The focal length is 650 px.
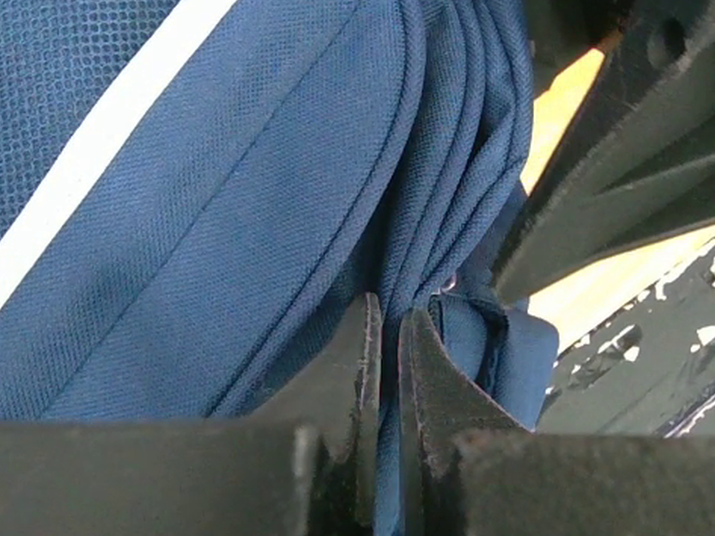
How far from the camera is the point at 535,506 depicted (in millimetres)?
32

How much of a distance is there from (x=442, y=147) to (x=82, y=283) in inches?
3.28

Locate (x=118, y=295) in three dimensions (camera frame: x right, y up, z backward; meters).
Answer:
(-0.052, -0.006, -0.144)

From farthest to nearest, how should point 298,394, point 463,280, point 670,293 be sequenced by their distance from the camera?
point 670,293 → point 463,280 → point 298,394

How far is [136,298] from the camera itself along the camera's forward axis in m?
0.146

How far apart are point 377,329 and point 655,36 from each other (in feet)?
0.262

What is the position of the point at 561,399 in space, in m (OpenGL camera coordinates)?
(0.093, -0.059, -0.294)

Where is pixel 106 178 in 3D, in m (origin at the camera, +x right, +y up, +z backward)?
(-0.053, 0.019, -0.139)

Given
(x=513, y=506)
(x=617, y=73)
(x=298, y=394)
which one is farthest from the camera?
(x=617, y=73)

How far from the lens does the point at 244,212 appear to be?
145mm

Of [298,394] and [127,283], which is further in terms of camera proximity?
[127,283]

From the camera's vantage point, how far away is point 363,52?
0.144 metres

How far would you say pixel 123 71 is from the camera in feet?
0.453

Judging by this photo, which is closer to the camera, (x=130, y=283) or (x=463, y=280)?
(x=130, y=283)

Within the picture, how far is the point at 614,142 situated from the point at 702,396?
0.219m

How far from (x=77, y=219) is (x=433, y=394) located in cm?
8.9

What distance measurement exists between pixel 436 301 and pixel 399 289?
0.102 ft

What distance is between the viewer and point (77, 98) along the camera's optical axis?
0.469 feet

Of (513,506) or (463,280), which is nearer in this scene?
(513,506)

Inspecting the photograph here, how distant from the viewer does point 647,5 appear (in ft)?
0.405

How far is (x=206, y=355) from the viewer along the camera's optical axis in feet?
0.476

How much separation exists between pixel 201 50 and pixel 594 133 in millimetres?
87

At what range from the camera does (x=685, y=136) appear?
0.149 meters
